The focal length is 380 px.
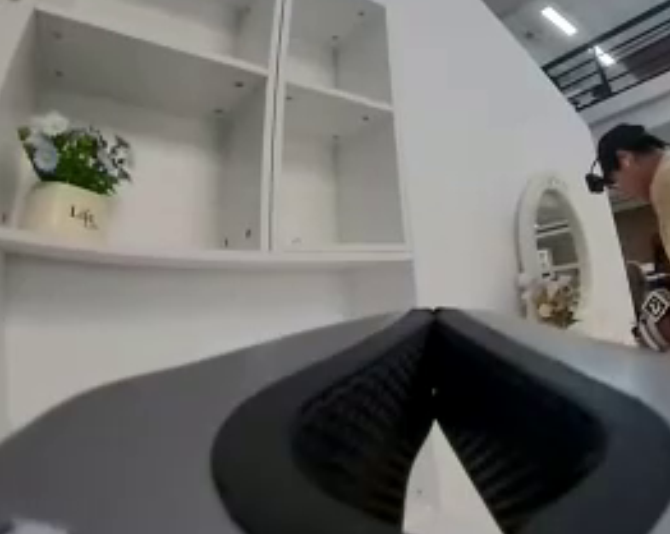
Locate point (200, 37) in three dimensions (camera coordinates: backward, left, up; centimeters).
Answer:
(-80.1, 34.1, 50.4)

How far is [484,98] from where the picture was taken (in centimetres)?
140.0

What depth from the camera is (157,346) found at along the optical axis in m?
0.76

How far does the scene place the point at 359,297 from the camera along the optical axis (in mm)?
919

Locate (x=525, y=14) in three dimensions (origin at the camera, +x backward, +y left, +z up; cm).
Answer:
(-448.2, -282.7, 375.5)

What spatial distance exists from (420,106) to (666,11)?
5.04 metres

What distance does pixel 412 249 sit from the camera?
2.497 feet

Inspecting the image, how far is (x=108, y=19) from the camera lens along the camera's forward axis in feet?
2.28

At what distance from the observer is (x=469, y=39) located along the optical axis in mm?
1418

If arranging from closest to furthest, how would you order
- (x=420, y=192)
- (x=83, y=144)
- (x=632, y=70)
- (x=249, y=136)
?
(x=83, y=144)
(x=249, y=136)
(x=420, y=192)
(x=632, y=70)

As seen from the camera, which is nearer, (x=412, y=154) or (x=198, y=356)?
(x=198, y=356)

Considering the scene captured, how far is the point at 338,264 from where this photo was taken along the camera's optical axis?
0.74 meters

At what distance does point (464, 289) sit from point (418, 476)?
577 mm

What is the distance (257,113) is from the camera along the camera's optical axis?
65.7 cm

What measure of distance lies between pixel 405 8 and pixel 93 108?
1.11 m

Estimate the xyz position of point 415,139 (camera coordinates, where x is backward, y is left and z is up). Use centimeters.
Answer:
(-114.3, -24.3, 39.1)

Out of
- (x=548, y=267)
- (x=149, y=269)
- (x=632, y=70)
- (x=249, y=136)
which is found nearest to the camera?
(x=249, y=136)

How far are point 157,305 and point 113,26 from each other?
489 millimetres

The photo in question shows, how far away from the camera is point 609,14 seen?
402.3 centimetres

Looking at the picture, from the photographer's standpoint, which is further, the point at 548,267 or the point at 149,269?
the point at 548,267

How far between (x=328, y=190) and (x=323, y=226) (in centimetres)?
9.1

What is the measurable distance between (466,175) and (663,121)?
11.645 feet

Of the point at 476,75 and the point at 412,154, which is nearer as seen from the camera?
the point at 412,154
